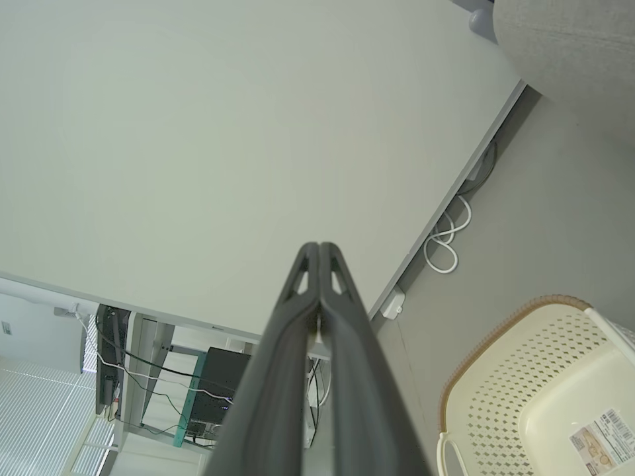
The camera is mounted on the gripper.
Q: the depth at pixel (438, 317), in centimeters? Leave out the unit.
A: 80.8
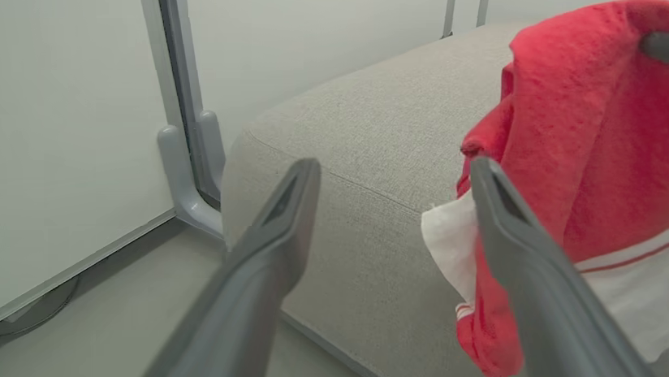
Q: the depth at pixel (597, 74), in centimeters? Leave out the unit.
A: 15.3
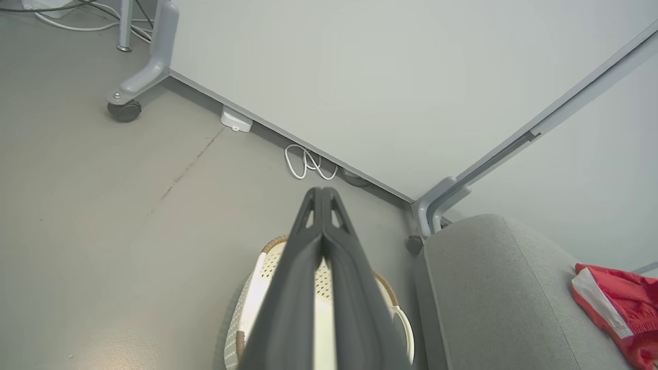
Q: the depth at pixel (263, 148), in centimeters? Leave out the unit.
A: 81.2
